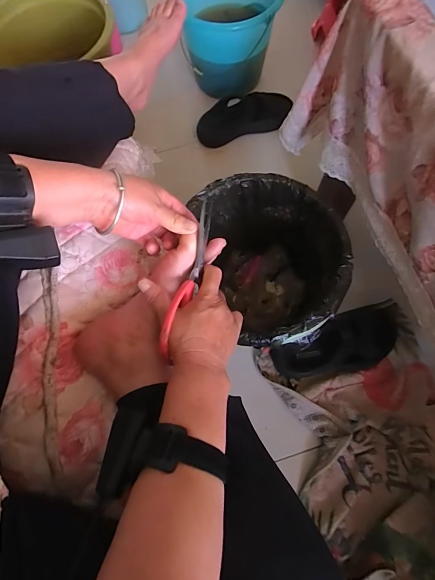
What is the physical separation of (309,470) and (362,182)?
1.794 ft

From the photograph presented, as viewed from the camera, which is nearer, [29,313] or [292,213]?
[29,313]

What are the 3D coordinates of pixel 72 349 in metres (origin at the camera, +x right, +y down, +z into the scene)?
(-0.178, 0.074, 0.420)

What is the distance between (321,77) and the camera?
57.2 cm

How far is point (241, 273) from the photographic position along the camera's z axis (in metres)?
0.740

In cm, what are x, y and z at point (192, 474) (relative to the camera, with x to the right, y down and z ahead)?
(-1.9, 14.1, 26.1)

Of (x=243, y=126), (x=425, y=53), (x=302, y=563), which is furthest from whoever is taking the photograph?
(x=243, y=126)

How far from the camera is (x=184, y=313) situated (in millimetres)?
367

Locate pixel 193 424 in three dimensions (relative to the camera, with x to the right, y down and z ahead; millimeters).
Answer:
(-20, 113, 286)

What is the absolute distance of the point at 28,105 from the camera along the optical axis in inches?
15.82

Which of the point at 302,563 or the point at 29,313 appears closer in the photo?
the point at 302,563

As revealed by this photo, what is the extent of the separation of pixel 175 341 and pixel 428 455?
2.142ft

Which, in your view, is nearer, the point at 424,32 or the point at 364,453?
the point at 424,32

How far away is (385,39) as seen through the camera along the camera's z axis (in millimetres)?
411

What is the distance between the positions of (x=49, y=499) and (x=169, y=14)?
0.826 metres

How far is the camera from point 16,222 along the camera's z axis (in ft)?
0.951

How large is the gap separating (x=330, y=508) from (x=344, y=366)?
0.271 meters

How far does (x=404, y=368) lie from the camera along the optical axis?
74.3 centimetres

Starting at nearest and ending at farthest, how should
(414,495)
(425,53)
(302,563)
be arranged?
(302,563) < (425,53) < (414,495)

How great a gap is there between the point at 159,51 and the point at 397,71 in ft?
1.501

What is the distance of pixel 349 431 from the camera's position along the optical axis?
68.9cm

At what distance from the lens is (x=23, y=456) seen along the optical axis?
0.376 metres

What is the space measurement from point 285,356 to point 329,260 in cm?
25.9
